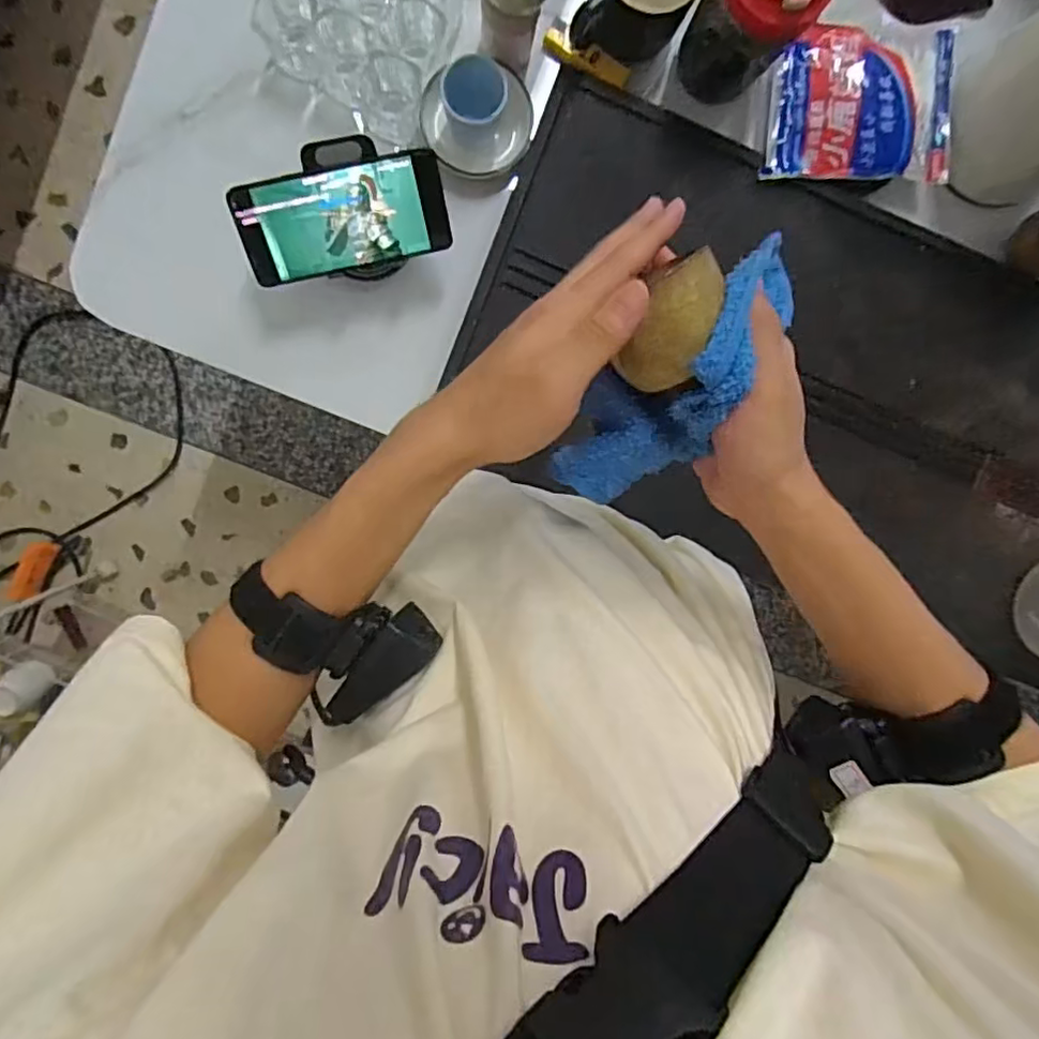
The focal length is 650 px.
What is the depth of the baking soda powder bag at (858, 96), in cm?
59.1
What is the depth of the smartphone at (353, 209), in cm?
52.5
